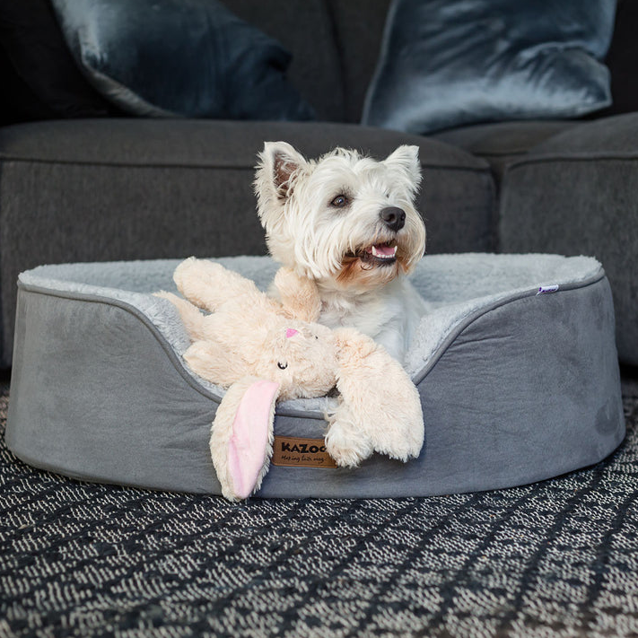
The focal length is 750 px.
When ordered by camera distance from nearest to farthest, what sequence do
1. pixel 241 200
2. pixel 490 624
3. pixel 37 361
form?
pixel 490 624 → pixel 37 361 → pixel 241 200

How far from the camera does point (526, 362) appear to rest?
1172 millimetres

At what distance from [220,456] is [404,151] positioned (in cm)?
70

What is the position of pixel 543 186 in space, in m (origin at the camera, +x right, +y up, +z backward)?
(0.58, 0.34, -1.94)

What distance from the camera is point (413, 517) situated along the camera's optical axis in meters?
1.05

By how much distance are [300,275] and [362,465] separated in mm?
385

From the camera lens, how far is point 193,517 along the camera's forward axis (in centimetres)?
105

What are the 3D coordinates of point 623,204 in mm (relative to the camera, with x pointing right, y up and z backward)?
(698, 263, -1731)

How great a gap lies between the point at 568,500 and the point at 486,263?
0.75 metres

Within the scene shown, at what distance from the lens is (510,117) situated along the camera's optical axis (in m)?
2.44

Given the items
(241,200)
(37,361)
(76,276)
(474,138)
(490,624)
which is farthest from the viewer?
(474,138)

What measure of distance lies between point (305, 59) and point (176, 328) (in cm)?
176

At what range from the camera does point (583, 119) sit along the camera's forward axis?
2.42 m

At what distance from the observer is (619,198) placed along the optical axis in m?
1.74

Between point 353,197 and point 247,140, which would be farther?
point 247,140

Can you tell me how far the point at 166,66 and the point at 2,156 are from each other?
21.5 inches

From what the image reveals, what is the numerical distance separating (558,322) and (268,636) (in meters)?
0.70

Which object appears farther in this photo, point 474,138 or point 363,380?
point 474,138

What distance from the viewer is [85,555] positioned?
93 centimetres

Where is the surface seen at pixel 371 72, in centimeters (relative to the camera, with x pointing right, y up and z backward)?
(20, 92, -281)

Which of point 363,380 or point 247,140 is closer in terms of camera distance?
point 363,380

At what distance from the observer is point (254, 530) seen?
101 centimetres

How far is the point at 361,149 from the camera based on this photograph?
191 cm
